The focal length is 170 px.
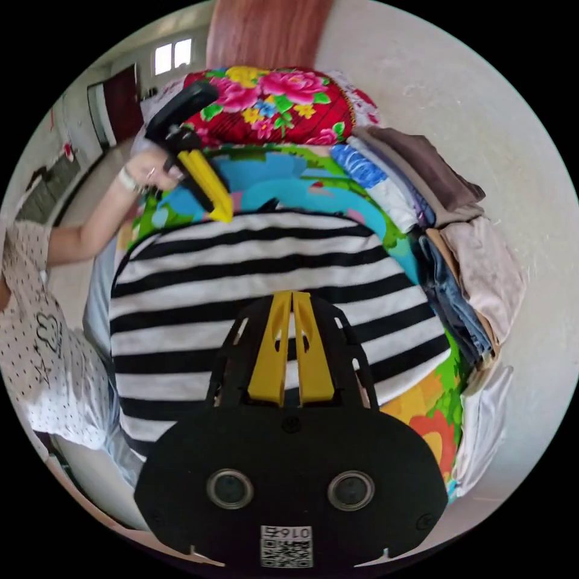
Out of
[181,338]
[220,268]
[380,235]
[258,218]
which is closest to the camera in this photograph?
[181,338]

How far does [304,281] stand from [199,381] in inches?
8.90

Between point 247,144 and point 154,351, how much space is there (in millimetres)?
696

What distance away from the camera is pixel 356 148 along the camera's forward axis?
433 mm

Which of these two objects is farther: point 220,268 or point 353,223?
point 353,223

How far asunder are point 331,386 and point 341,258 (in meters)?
0.297

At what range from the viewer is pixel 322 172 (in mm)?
480

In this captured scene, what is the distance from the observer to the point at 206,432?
0.132ft

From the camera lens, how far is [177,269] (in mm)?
259

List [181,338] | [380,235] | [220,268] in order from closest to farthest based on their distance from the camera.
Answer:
1. [181,338]
2. [220,268]
3. [380,235]

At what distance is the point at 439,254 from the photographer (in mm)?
306

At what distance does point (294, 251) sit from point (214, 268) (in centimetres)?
14.6

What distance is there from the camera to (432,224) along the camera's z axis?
1.117ft

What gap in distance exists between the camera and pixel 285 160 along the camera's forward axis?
1.558 feet

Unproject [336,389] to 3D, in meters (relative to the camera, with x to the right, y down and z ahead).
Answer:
(0.018, 0.038, 0.061)

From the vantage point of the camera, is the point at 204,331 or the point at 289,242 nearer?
the point at 204,331

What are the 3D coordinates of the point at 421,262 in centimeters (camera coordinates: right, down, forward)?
(35.4, -8.7, 37.8)

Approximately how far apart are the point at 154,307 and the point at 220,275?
12.6 cm

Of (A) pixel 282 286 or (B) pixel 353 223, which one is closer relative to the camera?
(A) pixel 282 286

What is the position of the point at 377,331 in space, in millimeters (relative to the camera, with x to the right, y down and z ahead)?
(148, 63, 263)

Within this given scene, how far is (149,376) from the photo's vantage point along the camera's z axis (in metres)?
0.182

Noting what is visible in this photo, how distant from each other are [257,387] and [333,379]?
0.101 ft

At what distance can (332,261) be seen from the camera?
31.9 cm
